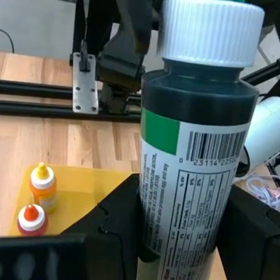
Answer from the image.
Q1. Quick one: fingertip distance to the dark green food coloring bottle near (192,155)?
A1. Close to 4.6cm.

